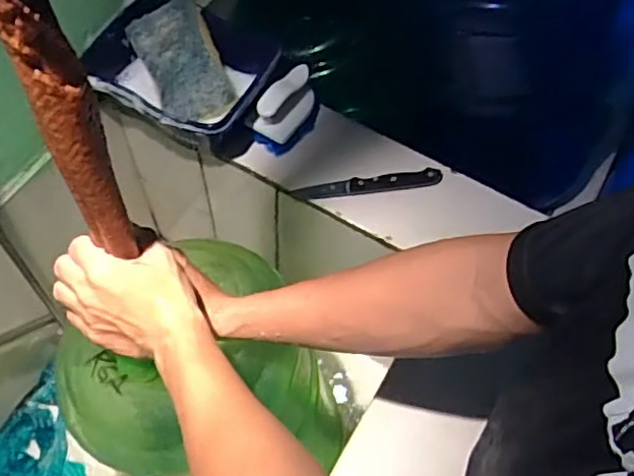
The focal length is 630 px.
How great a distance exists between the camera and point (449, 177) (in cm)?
76.7

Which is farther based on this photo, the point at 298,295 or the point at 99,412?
the point at 99,412

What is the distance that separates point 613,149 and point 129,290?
0.79 meters

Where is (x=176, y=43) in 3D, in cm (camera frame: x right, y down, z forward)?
(-17.1, -23.6, 76.4)

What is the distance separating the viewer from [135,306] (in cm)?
48.3

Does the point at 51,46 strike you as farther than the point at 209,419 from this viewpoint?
No

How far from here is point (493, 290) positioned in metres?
0.44

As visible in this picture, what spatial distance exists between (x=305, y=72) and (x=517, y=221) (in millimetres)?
316

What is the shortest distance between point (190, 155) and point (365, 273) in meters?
0.39

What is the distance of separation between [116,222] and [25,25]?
17.3 cm

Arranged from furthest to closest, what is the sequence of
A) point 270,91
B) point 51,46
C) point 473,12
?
point 270,91, point 473,12, point 51,46

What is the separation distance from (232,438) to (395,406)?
289 mm

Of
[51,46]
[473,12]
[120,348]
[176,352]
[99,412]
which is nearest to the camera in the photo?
[51,46]

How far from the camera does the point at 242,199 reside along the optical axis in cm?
108.9

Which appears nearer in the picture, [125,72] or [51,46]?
[51,46]

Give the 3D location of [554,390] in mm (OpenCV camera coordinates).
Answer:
(143, 92, 380)

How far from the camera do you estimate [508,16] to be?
2.175 feet

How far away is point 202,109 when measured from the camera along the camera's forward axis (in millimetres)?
750

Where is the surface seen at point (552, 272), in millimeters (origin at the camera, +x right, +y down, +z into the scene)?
(151, 22, 404)

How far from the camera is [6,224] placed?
0.73 m

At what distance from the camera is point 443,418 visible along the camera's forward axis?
0.63 m

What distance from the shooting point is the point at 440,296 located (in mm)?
465

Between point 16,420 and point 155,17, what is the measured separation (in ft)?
2.03
